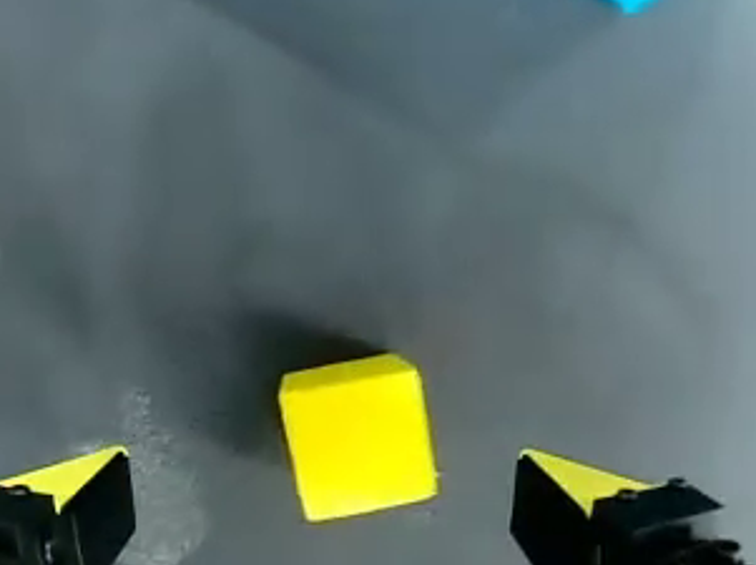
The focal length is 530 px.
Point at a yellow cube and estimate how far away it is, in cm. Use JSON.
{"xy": [355, 418], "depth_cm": 10.8}
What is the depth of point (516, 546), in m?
0.139
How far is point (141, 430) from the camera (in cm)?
13.6
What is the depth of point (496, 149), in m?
0.145
